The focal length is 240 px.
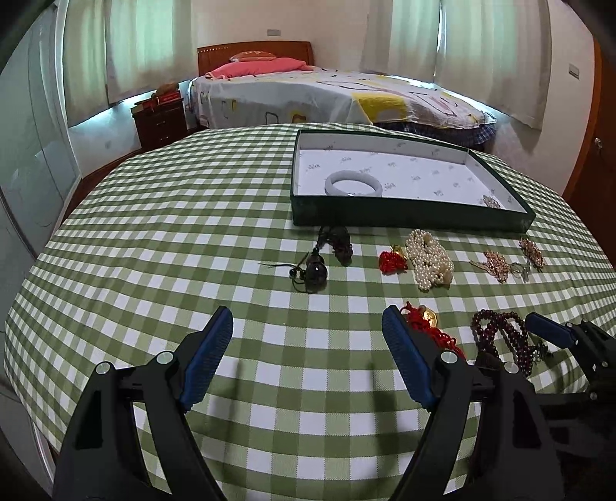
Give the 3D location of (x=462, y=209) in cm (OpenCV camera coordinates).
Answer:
(16.4, -4.1, 21.2)

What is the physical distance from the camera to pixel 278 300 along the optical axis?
174 mm

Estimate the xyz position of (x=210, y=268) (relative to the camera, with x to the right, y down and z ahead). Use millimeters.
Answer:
(-86, 17, 194)

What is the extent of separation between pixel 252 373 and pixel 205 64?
8.498ft

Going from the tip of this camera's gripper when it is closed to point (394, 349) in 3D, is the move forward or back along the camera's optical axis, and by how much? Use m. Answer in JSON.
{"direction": "back", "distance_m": 0.032}

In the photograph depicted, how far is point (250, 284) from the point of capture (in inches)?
7.20

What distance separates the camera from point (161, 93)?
1.428 m

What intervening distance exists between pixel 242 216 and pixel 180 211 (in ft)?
0.279

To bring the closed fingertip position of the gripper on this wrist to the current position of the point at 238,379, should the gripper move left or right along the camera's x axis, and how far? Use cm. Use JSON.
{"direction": "left", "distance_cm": 4.4}

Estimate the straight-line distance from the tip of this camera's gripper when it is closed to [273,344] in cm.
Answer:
4.0

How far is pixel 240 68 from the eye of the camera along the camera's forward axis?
1555 millimetres

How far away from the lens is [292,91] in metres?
0.674

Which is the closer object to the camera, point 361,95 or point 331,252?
point 331,252

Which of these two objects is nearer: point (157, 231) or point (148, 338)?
point (148, 338)

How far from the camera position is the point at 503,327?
14.4 cm

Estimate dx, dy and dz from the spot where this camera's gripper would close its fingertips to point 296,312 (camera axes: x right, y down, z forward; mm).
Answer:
(-9, 11, 36)

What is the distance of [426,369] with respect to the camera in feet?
0.227

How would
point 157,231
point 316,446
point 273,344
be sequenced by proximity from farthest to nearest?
point 157,231 → point 273,344 → point 316,446

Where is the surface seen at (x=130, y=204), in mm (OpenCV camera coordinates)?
(-263, -65, 274)

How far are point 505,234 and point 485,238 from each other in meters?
0.051

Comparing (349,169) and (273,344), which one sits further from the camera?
(349,169)

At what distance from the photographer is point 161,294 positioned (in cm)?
17.1

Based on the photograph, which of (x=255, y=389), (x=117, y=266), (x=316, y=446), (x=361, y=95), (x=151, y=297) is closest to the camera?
(x=316, y=446)

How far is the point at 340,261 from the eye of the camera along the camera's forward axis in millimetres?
201

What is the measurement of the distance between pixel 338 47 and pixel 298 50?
50.5 cm

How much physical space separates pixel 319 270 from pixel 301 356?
0.216 feet

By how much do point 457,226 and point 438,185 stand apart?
103 mm
